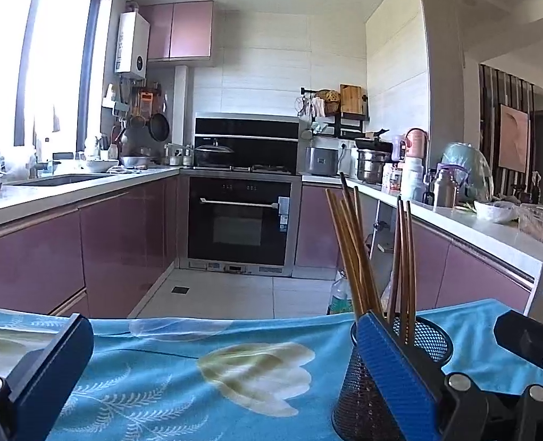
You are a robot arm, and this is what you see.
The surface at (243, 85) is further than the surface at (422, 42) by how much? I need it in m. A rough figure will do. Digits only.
1.1
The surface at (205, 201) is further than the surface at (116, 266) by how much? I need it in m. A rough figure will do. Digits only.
1.0
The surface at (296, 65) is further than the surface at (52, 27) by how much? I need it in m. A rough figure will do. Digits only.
1.3
